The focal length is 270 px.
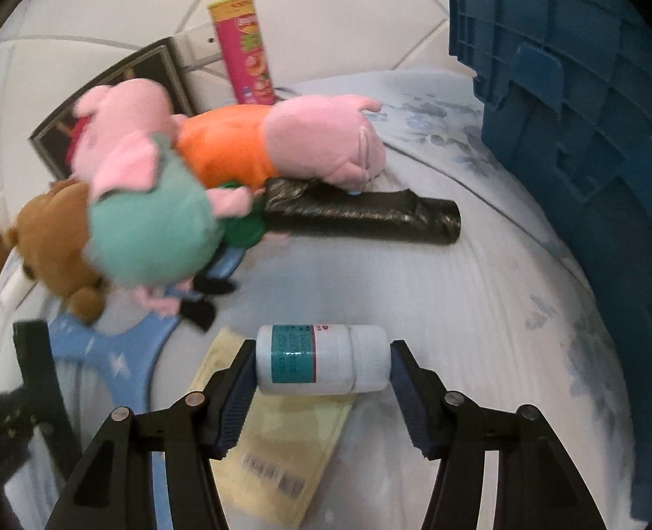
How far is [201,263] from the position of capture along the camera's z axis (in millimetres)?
174

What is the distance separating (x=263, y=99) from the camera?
364mm

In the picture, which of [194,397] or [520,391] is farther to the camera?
[520,391]

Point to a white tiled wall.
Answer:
(331, 27)

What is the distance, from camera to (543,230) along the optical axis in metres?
0.195

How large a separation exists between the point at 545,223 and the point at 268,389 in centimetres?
27.4

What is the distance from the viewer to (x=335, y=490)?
117mm

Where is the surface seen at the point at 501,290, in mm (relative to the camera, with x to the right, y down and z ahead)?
(132, 18, 172)

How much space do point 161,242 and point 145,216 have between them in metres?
0.019

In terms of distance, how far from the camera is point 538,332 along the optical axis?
5.90 inches

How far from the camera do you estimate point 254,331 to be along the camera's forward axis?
0.584ft

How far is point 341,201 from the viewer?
192mm

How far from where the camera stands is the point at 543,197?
0.198m

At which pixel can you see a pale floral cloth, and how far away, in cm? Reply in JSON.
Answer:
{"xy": [484, 282], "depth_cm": 17.8}

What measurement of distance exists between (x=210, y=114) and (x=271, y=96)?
22.9 cm

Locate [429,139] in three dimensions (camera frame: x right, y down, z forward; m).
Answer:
(0.123, -0.150, 0.282)

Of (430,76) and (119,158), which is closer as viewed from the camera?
(119,158)

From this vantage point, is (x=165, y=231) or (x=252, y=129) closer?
(x=165, y=231)

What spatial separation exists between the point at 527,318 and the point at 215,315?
0.765 ft
